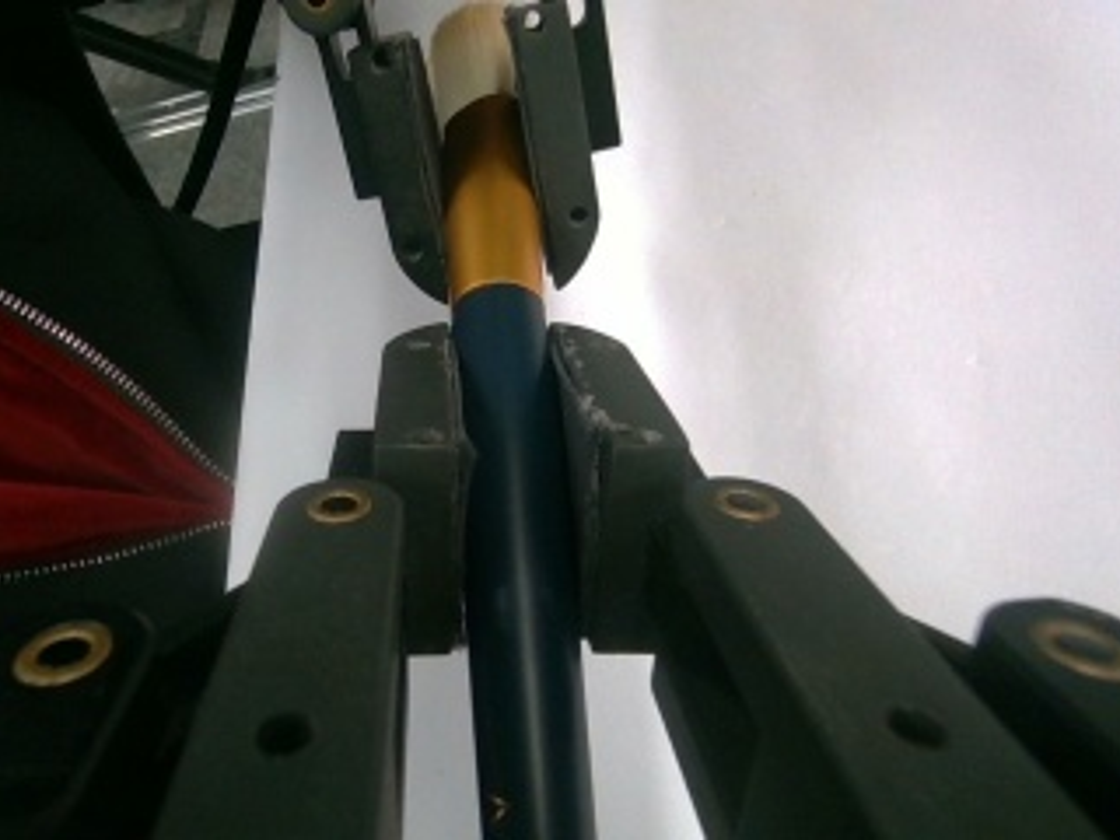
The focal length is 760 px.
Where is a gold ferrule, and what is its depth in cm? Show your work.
Location: (491, 218)
Edges: (447, 199), (534, 194)
Size in pixels = sqrt((534 - 447)^2 + (199 - 194)^2) = 87 px
True size: about 1.3 cm
Distance from the camera = focal length * true size / size in pixels = 760 * 1.3 / 87 = 11.4 cm
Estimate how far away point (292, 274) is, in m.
0.231
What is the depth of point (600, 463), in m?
0.077
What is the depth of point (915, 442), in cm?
16.2
